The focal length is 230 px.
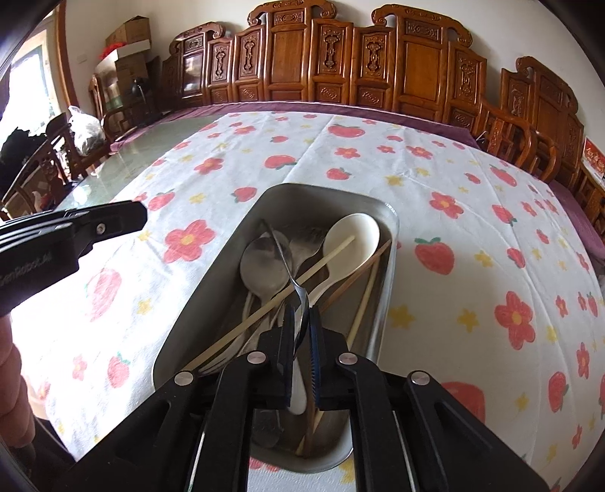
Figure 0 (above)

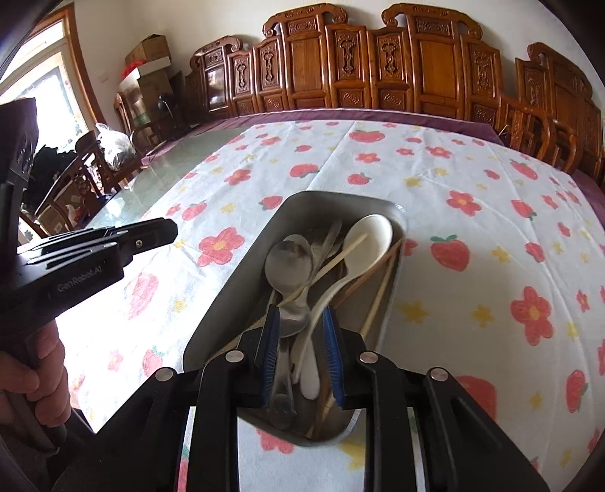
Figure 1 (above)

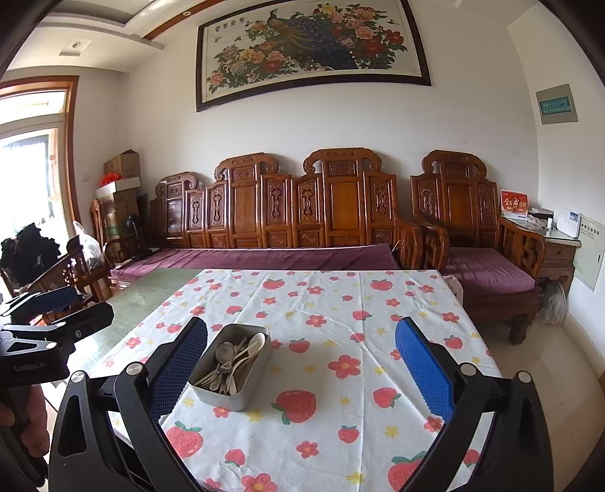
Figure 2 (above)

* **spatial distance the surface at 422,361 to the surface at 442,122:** 173.3 cm
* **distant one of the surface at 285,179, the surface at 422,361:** the surface at 285,179
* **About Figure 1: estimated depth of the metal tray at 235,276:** 18.0 cm
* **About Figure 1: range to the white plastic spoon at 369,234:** 22.2 cm
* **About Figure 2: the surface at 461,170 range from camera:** 122.8 cm
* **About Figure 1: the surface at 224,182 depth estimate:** 40.5 cm
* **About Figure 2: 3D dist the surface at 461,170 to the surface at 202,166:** 195.2 cm
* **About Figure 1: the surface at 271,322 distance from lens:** 10.4 cm
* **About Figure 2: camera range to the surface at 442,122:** 119.4 cm
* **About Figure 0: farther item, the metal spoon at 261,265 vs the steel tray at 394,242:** the metal spoon
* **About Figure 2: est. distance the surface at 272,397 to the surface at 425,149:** 161.5 cm
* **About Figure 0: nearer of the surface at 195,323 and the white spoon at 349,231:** the surface at 195,323
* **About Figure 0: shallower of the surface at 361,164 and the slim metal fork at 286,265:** the slim metal fork at 286,265
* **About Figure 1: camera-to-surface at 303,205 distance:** 24.0 cm
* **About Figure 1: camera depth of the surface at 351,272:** 21.1 cm
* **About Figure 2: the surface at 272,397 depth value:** 38.4 cm
